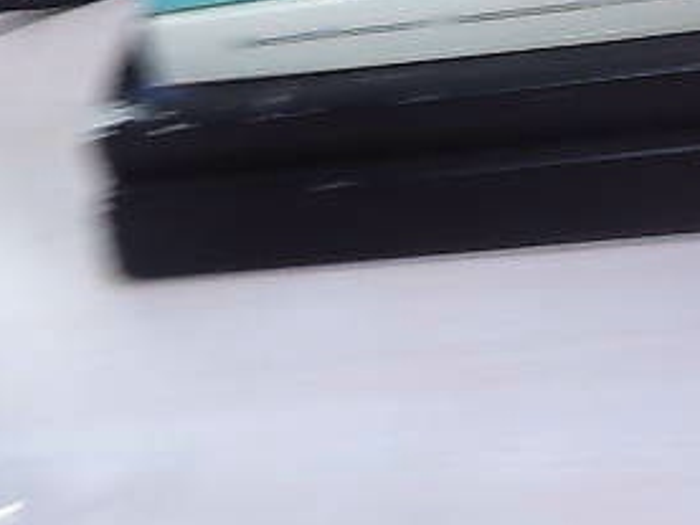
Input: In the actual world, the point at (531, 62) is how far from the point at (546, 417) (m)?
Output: 0.104
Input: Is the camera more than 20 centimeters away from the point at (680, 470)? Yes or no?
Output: yes
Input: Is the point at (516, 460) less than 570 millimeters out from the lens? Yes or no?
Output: yes
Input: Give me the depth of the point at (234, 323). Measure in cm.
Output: 33.7
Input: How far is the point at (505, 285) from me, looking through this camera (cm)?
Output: 33.0
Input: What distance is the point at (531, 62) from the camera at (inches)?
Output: 13.0
